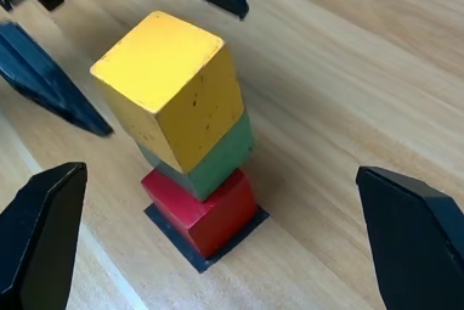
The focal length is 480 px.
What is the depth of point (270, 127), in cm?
29.1
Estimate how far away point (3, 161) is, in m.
0.328
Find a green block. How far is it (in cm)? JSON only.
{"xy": [232, 148], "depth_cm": 22.0}
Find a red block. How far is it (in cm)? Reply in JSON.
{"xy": [208, 224], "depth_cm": 23.2}
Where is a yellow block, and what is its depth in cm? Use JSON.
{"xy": [168, 78], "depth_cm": 17.6}
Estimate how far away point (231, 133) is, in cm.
21.2
